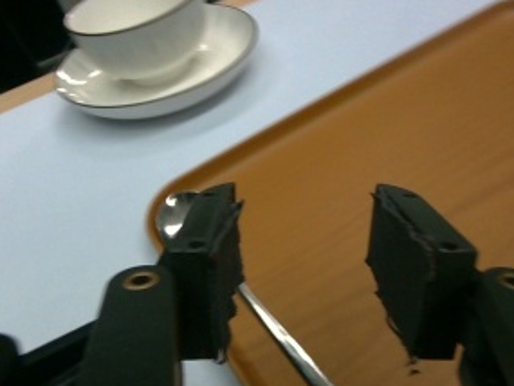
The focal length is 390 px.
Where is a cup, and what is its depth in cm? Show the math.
Pixel: (134, 27)
Opposite edges: (71, 36), (201, 36)
Apparent size = 201 − 71 = 130 px
Physical size ≈ 9.9 cm
Distance = focal length × physical size ÷ apparent size = 390 × 9.9 ÷ 130 = 29.7 cm
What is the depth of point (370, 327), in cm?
17.9
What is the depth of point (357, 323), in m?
0.181
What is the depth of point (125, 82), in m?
0.358
